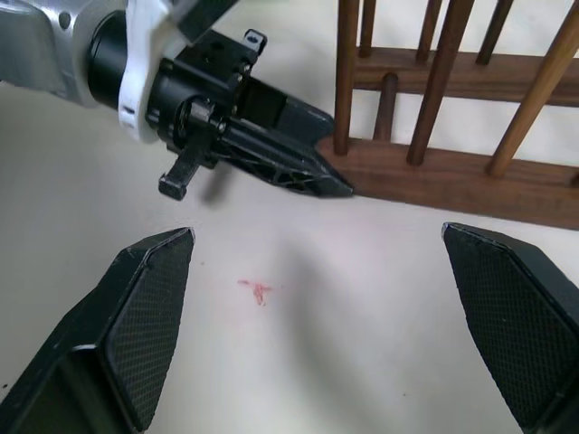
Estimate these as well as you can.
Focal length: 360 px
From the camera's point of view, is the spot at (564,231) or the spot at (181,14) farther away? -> spot at (564,231)
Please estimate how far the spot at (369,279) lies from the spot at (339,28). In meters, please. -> 0.11
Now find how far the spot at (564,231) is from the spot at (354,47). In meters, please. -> 0.13
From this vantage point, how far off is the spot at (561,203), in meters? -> 0.17
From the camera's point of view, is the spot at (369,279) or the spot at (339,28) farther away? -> spot at (369,279)
